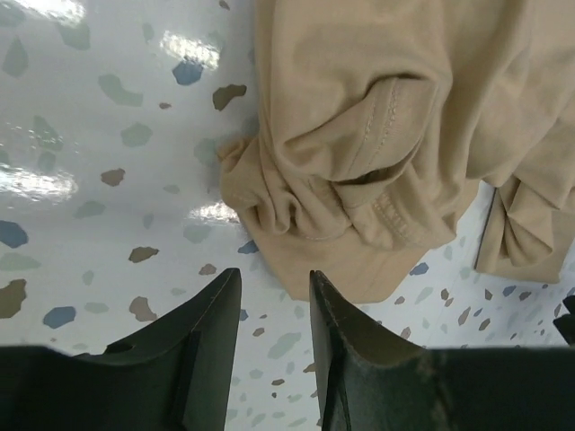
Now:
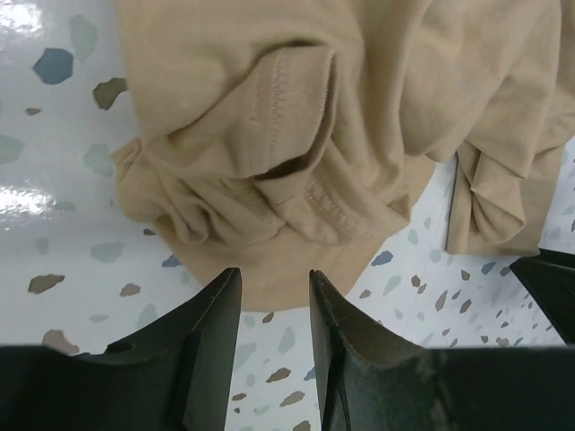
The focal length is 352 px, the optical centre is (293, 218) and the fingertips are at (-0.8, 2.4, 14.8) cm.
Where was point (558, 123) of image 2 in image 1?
out of view
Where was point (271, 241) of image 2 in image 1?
[337, 240]
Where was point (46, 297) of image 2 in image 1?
[141, 267]
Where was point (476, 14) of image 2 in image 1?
[537, 64]
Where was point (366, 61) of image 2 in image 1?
[449, 95]
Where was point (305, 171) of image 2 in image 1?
[386, 181]
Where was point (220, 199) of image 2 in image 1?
[309, 197]
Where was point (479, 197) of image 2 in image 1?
[513, 222]
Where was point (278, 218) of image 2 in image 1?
[347, 220]
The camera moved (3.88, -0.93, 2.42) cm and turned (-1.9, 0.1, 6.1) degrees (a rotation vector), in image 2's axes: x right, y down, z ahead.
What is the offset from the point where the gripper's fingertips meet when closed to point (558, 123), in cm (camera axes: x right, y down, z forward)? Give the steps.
Match in image 1: out of view, so can't triangulate
Estimated depth: about 27.1 cm
Right of the camera: about 20.8 cm
Down from the camera: about -7.4 cm
From the fingertips = (right, down, depth) - fingertips = (20.8, -7.4, 27.1) - (-0.8, 2.4, 14.8) = (21.6, -9.8, 12.3) cm
If I closed now, would that point be between the fingertips? no
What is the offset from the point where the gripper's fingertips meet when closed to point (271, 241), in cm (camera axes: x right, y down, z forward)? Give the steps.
Match in image 1: (337, 240)
Lens distortion: small
Without the rotation = (337, 240) rotated by (1.9, -0.1, -6.1) degrees = (338, 224)
Shift in x = 338 - 271 = 67 px
Pixels from centre = 338 - 293 = 45 px
Depth = (focal length * move right - pixels from centre * move ahead) / shift = (352 * 3.88 - 45 * 2.42) / 67 = (1365.76 - 108.9) / 67 = 1256.86 / 67 = 18.8 cm
Right of the camera = (x - centre x) * depth / focal length = (271 - 293) * 18.8 / 352 = -1.2 cm
Down from the camera = (y - centre y) * depth / focal length = (241 - 218) * 18.8 / 352 = 1.2 cm
From the fingertips = (right, down, depth) - fingertips = (-1.2, 1.2, 18.8) - (-0.8, 2.4, 14.8) = (-0.4, -1.2, 4.0) cm
If I closed now, would that point be between the fingertips? no
